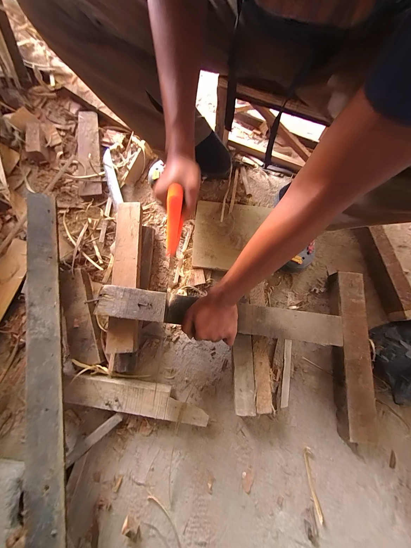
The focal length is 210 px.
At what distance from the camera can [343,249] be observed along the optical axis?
2.033 ft

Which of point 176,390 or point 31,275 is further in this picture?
point 176,390

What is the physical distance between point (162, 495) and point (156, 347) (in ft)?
0.989

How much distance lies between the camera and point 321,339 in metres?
0.442

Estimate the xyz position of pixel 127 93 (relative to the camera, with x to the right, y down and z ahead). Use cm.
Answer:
(-17.4, -40.6, 47.0)

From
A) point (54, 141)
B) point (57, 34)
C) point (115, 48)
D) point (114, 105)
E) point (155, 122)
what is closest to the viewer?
point (57, 34)

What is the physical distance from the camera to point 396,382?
1.530 ft

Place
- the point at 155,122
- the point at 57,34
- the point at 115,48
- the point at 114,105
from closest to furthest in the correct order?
the point at 57,34, the point at 115,48, the point at 114,105, the point at 155,122

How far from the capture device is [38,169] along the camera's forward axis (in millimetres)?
670

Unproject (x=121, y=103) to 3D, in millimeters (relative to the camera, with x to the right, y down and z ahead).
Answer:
(-192, -387, 476)

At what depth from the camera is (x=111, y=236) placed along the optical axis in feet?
1.981

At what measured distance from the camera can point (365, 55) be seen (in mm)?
282

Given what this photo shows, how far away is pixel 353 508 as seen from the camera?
17.52 inches

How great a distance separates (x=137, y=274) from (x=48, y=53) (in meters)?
0.873

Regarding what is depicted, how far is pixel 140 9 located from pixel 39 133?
484 mm

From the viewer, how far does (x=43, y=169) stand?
26.04 inches

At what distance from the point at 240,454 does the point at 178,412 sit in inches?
6.86

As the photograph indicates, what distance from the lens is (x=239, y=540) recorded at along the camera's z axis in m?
0.432

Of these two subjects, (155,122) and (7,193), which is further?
(7,193)

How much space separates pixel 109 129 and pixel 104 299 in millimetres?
592

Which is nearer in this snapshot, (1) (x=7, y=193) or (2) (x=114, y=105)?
(2) (x=114, y=105)

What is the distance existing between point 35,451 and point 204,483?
0.344 meters

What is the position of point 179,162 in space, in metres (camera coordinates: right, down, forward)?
(-0.042, -0.180, 0.337)
